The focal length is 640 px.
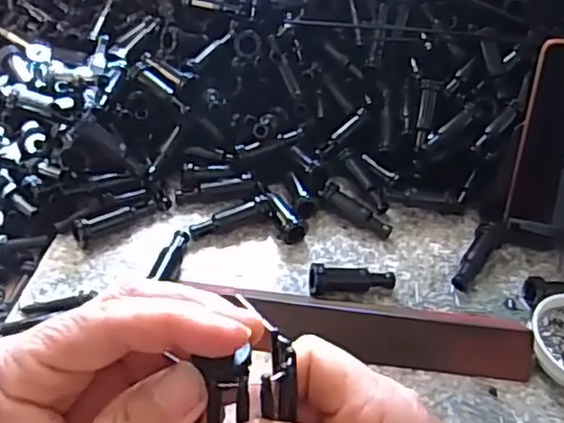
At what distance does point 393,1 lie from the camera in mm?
616

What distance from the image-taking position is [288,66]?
0.591m

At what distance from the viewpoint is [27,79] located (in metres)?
0.566

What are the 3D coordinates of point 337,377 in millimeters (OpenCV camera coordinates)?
(20, 57, 230)

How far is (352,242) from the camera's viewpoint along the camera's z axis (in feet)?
1.789

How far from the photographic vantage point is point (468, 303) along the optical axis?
50.9cm

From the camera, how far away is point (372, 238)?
0.548 m

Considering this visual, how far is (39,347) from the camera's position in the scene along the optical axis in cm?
19.9

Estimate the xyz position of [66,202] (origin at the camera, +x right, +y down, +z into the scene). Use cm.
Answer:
(-17.7, -0.9, 53.3)

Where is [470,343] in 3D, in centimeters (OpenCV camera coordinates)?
(13.9, 9.5, 47.5)

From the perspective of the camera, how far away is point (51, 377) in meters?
0.200

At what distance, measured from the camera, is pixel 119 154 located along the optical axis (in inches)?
20.55
